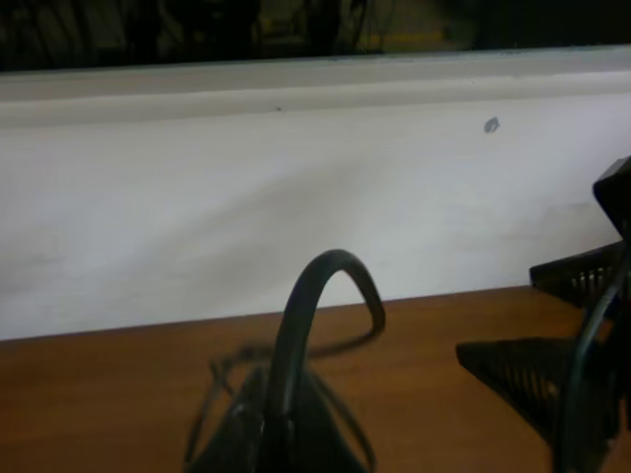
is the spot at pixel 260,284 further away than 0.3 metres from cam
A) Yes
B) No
A
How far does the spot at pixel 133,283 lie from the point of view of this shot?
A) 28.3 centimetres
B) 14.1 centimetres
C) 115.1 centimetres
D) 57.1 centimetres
D
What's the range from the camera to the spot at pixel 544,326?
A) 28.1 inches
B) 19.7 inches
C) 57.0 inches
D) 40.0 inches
A
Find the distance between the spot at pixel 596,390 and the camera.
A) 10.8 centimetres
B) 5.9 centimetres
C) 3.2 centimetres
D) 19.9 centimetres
D
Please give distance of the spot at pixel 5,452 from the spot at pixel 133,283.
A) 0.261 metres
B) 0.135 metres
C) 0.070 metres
A
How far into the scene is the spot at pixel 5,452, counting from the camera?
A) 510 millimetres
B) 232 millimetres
A
